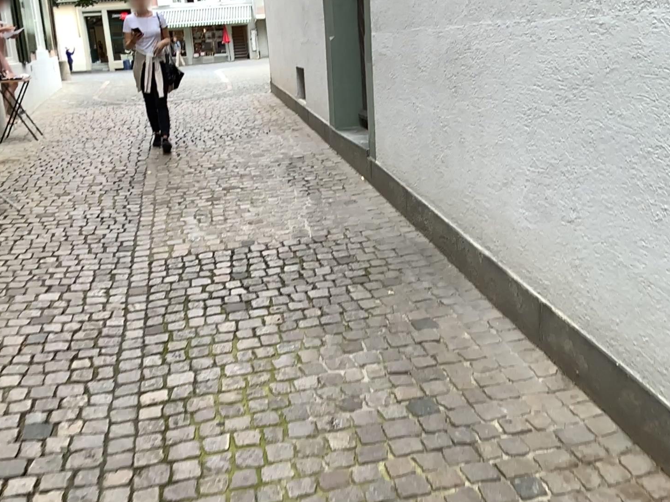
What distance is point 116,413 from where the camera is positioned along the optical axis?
8.58 feet

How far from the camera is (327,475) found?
7.17 feet

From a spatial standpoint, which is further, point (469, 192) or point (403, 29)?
point (403, 29)

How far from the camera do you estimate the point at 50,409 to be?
2.65 metres

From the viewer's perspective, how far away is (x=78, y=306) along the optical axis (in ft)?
11.7

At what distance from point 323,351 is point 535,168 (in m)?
1.07

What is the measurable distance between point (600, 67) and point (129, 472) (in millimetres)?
1883

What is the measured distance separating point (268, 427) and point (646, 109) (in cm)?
150

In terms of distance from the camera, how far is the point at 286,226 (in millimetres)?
4567

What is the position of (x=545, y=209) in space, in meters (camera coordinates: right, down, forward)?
(0.76, -0.15, 2.68)

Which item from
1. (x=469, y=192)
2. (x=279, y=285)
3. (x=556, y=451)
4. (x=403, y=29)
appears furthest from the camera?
(x=403, y=29)

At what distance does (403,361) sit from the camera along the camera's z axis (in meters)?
2.81

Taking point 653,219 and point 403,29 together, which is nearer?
point 653,219

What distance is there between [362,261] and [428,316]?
795mm

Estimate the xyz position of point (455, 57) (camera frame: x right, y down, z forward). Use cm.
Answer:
(56, -89, 340)

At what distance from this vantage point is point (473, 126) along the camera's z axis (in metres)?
3.29

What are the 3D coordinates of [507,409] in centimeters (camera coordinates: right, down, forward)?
(56, 52, 245)

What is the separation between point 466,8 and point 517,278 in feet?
3.93

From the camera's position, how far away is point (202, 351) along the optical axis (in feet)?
9.97

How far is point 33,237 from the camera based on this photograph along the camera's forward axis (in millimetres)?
4669

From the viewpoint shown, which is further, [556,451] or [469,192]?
[469,192]

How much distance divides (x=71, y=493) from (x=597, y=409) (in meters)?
1.65

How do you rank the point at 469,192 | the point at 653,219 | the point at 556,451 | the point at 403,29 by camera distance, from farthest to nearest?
the point at 403,29, the point at 469,192, the point at 556,451, the point at 653,219
